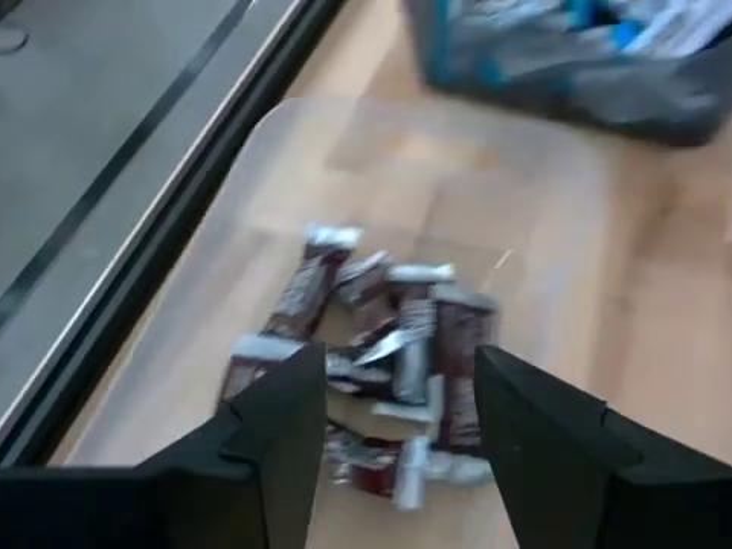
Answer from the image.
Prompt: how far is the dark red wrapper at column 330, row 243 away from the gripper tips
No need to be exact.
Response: 16 cm

